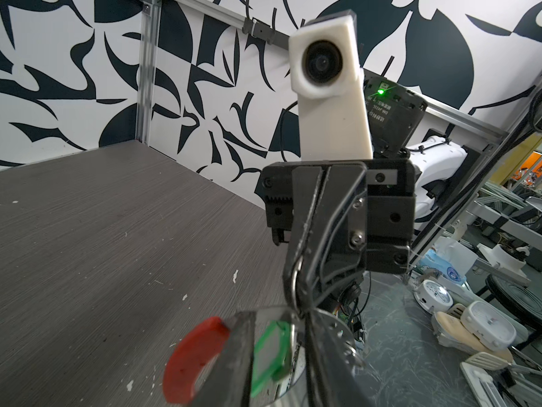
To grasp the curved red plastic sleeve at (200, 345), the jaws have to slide left.
